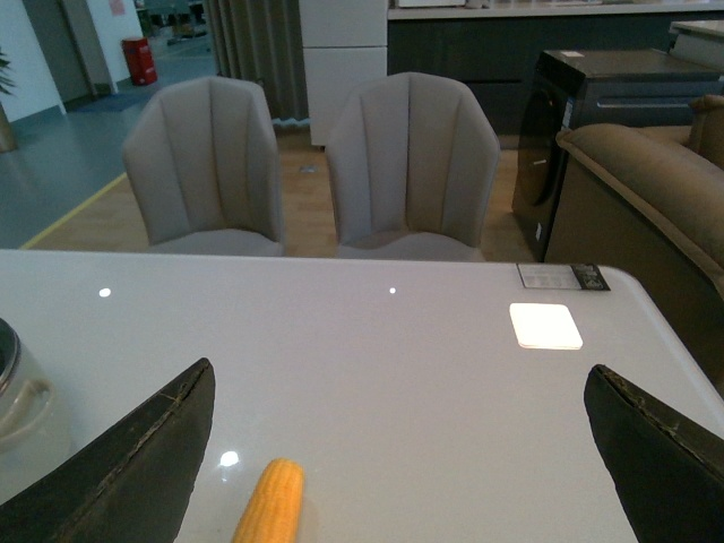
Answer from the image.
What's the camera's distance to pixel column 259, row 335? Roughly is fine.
66 cm.
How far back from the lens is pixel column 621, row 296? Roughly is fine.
72 cm.
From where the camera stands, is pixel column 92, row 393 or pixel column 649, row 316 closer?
Pixel column 92, row 393.
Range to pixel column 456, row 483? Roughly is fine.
45 cm.
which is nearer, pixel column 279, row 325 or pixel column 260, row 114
Pixel column 279, row 325.
